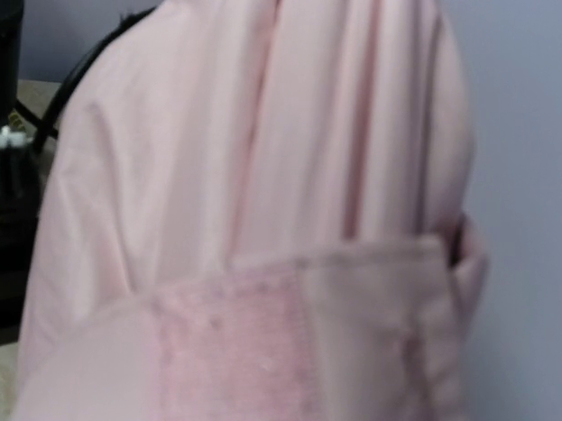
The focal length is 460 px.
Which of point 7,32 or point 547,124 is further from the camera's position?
point 547,124

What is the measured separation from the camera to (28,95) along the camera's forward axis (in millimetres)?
604

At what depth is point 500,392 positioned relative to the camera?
0.507 meters

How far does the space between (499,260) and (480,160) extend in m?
0.126

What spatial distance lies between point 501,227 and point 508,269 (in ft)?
0.164

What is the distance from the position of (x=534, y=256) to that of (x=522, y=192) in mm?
75

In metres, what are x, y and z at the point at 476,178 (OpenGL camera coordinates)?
(0.244, 0.040, -0.548)

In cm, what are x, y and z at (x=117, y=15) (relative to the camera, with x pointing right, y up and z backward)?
(-24.5, 29.3, -63.9)

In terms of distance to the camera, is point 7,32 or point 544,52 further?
point 544,52

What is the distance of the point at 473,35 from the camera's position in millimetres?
543

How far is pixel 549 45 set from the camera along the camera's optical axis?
46.1cm

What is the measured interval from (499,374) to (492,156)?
0.266m

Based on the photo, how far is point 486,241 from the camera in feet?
1.755

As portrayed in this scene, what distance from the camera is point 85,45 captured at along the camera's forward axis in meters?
0.657

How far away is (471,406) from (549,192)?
286 mm

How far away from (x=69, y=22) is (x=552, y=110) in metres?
0.656

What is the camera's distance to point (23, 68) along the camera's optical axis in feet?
2.109

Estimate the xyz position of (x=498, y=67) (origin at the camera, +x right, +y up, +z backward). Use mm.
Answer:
(265, 175, -518)

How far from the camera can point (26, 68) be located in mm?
646

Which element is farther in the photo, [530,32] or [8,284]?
[530,32]

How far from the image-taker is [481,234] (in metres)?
0.541
